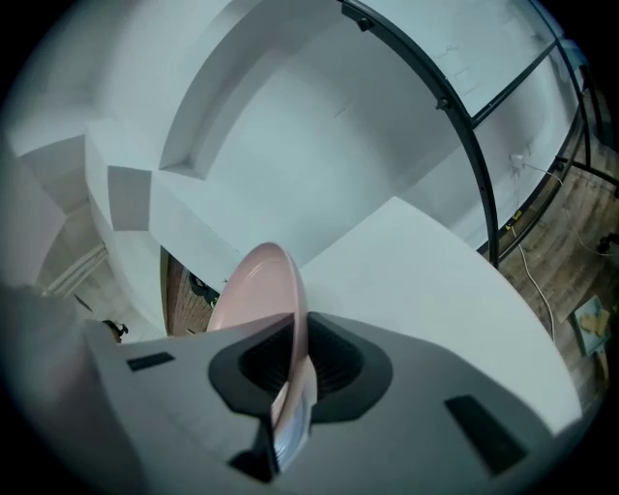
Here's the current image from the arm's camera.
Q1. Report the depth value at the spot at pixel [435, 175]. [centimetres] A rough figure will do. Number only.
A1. 44

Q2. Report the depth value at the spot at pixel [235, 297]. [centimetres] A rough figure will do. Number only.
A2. 22

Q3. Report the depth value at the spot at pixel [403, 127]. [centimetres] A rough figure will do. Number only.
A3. 38

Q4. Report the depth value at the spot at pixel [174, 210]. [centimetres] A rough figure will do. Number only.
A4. 48

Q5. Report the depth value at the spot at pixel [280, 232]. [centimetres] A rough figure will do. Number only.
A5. 68

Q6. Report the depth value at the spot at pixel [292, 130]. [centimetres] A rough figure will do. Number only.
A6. 45

